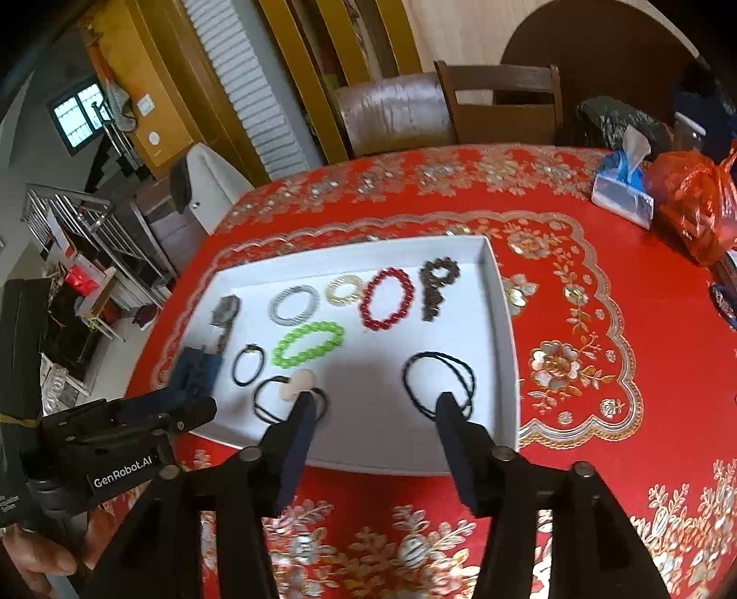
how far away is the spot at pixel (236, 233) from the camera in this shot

Its depth is about 47.5 centimeters.

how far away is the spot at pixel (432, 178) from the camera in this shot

Its depth is about 40.3 centimeters.

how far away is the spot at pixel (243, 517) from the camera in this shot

Its depth is about 5.2 centimeters.

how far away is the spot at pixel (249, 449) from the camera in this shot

Its depth is about 7.7 centimeters.

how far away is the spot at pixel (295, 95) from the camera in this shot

Its depth is about 85.5 centimeters.

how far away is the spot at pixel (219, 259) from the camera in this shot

Its depth is about 43.6 centimeters.

